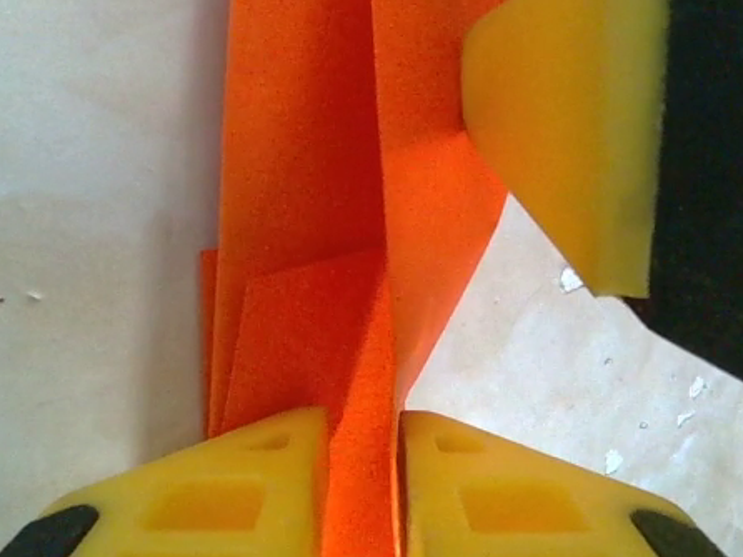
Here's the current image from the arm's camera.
1. Which direction, up or down in its own view, must the hand go to point right at the orange sheet at column 360, row 200? Answer in a sentence.
The gripper should go up.
2. Approach-axis distance from fingertips to the orange sheet at column 360, row 200, please. Tell me briefly.
0.014 m along the approach axis.
